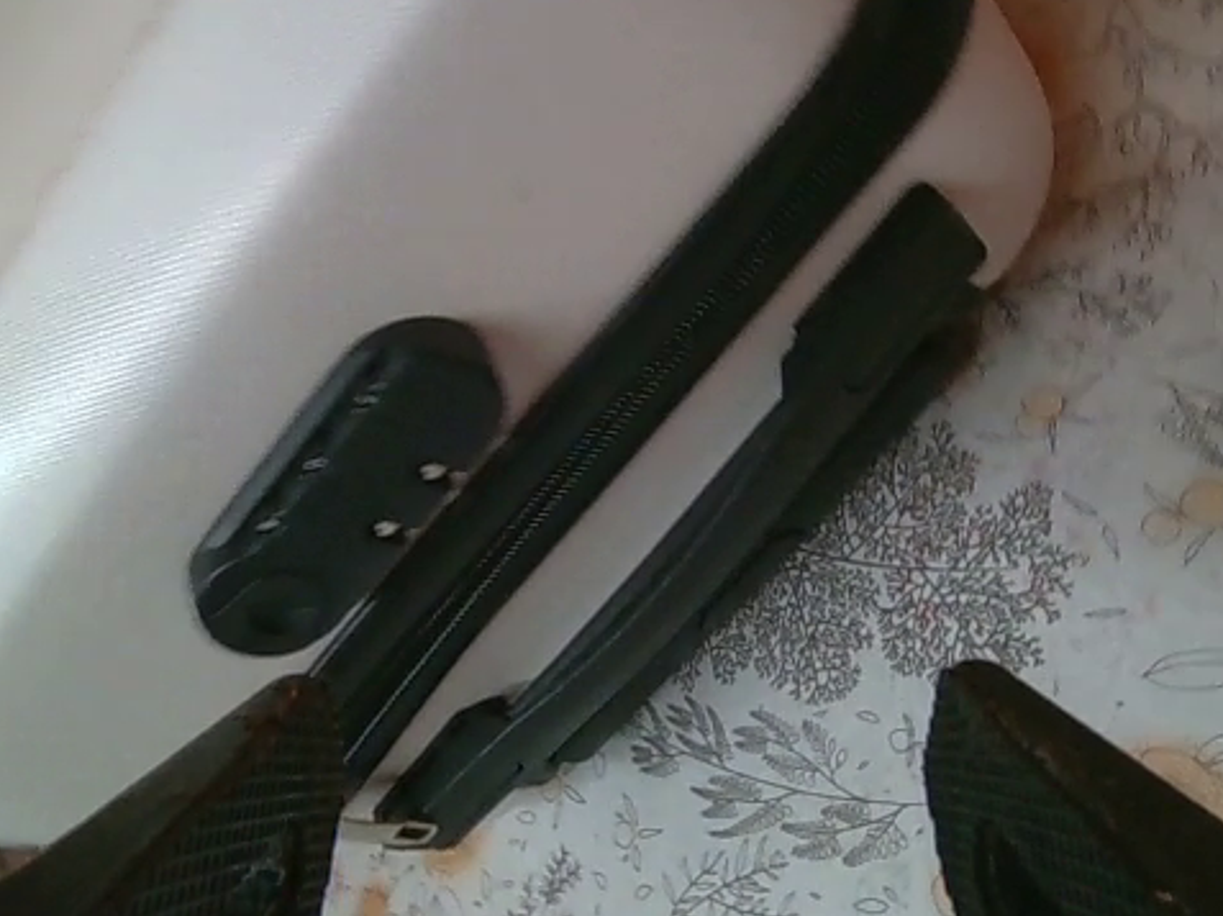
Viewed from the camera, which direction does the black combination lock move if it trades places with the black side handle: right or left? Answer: right
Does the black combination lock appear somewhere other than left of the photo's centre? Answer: no
